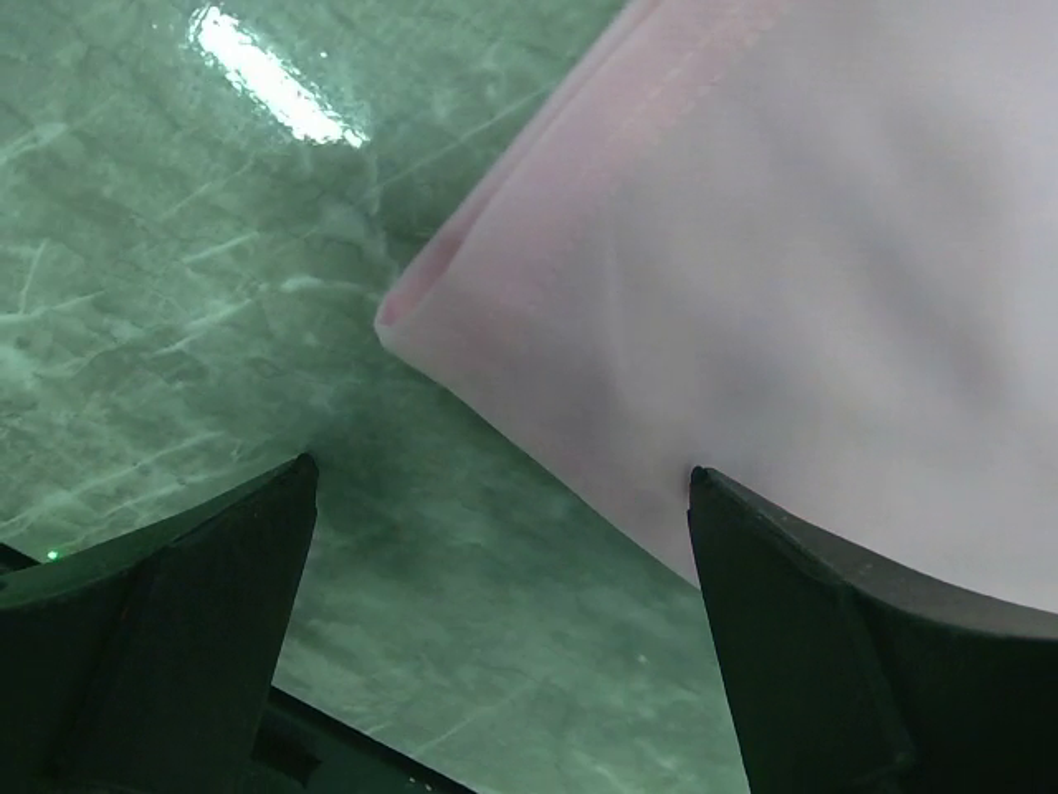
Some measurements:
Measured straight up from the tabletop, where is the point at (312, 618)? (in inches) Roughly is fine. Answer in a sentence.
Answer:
It's 0 inches up.
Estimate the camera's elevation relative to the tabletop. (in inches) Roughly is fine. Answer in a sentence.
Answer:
The camera is at 5 inches.
